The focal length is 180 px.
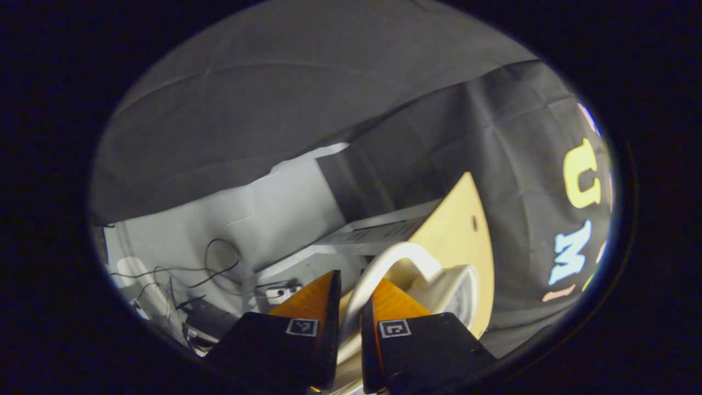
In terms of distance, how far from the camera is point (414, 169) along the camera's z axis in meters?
0.878

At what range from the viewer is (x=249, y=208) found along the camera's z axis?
755mm

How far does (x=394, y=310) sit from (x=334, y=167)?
103.8 centimetres

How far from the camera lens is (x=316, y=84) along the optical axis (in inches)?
14.52

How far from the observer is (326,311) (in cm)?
7.6

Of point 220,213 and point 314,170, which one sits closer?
point 220,213

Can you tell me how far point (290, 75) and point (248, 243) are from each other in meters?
0.788

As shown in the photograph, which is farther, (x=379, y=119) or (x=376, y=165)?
(x=376, y=165)

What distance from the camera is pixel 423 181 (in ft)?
2.848

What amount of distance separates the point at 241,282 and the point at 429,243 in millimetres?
821

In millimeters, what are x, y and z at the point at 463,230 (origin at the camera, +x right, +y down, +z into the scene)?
(264, 82, 343)

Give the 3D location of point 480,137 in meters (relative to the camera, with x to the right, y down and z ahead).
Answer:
(0.602, -0.328, 0.596)

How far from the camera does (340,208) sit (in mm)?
1132

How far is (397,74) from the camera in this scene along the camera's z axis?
0.424 m

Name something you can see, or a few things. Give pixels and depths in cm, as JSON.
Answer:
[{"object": "grey floor", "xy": [263, 214], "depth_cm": 79.8}]

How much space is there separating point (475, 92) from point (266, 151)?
988 millimetres

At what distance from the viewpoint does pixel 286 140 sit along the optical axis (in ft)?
1.898

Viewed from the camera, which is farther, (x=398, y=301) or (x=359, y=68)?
(x=359, y=68)
